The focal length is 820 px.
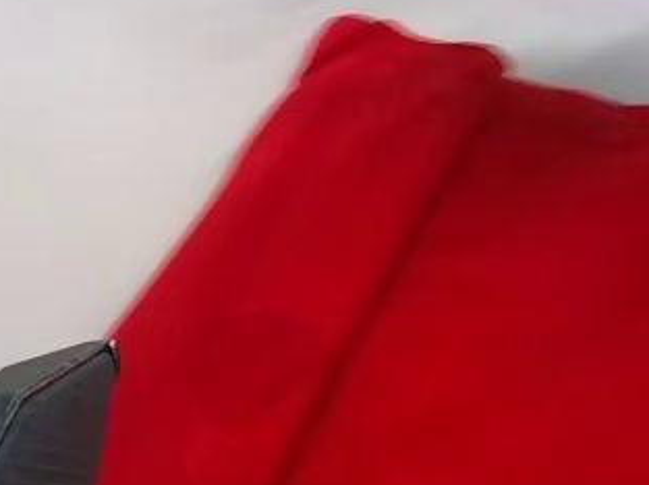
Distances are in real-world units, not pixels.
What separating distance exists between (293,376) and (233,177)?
8.4 centimetres

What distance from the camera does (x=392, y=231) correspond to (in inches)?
10.45

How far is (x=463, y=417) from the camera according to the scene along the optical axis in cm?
21.6

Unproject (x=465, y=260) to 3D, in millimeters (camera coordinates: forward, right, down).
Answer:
(265, 46, 6)

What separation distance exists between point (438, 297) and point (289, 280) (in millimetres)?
46

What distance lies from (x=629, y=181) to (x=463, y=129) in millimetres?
64

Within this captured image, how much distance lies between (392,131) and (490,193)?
1.66 inches

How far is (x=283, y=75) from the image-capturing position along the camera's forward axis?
335 millimetres

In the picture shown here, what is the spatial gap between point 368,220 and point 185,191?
62 millimetres

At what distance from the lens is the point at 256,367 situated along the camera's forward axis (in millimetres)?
219

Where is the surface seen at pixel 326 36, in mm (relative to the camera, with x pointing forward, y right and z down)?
(345, 1, -85)

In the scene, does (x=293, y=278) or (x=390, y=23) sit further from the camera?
(x=390, y=23)

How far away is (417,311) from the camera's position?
0.24 metres

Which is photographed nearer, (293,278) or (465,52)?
(293,278)

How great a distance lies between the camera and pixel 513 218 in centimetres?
28.3

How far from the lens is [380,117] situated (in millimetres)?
308

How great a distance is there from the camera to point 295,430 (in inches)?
8.02

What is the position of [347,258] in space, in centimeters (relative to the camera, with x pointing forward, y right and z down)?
(25.4, 0.7, 0.5)

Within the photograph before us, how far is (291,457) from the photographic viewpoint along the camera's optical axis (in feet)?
0.65

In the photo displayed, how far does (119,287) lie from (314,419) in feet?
0.24
